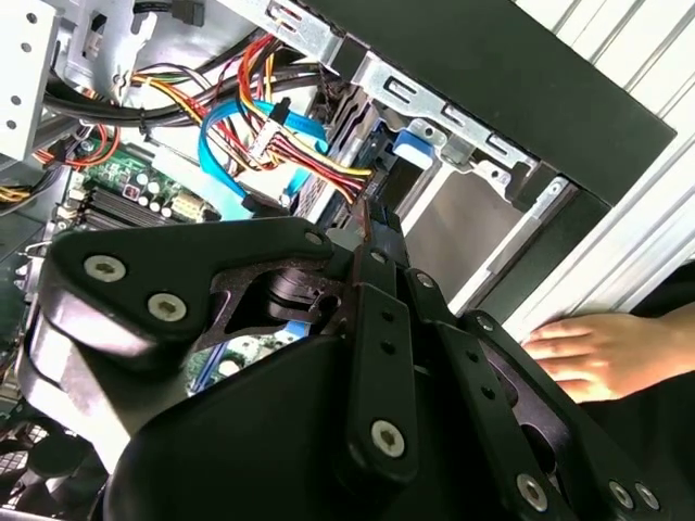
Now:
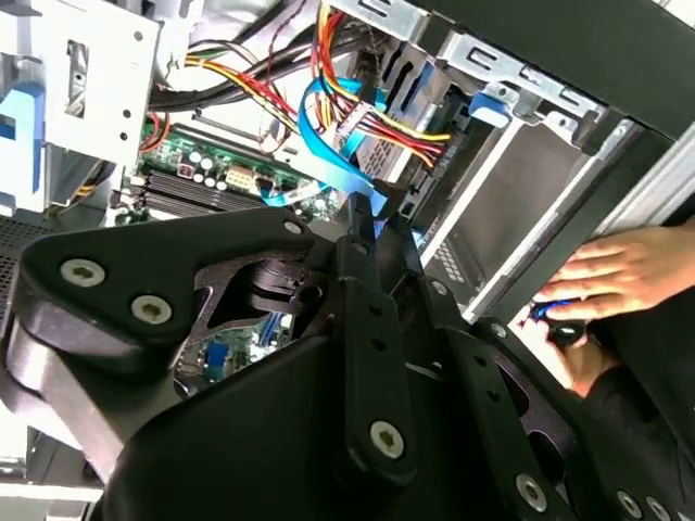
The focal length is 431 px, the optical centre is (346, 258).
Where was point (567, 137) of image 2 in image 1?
[500, 190]
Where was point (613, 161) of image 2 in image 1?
[546, 221]
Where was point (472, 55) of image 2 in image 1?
[390, 86]
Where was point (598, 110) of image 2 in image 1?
[529, 162]
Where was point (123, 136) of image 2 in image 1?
[10, 124]
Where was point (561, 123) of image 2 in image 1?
[494, 174]
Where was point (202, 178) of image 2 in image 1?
[147, 202]
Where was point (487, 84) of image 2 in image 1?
[411, 121]
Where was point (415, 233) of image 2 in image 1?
hidden
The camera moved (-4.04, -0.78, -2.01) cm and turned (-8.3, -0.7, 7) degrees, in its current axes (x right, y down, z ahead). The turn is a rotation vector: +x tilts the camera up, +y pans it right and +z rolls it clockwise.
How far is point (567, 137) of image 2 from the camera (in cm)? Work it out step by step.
In image 1: (500, 190)
Lens distortion: small
With the camera's turn undone = (500, 190) rotated by (8.3, 0.7, -7) degrees = (498, 104)
Disparity in x = 498 − 567 = -69 px
Pixels from centre = 498 − 346 = 152 px
Depth = (focal length × move right − pixels from centre × move ahead) / disparity = (431 × (-4.04) − 152 × (-2.01)) / (-69) = (-1741.24 − (-305.52)) / (-69) = -1435.72 / (-69) = 20.8 cm
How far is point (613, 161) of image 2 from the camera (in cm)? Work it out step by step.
In image 1: (546, 221)
Lens distortion: small
With the camera's turn undone = (546, 221) rotated by (8.3, 0.7, -7) degrees = (548, 131)
Disparity in x = 548 − 613 = -65 px
Pixels from centre = 548 − 346 = 202 px
Depth = (focal length × move right − pixels from centre × move ahead) / disparity = (431 × (-4.04) − 202 × (-2.01)) / (-65) = (-1741.24 − (-406.02)) / (-65) = -1335.22 / (-65) = 20.5 cm
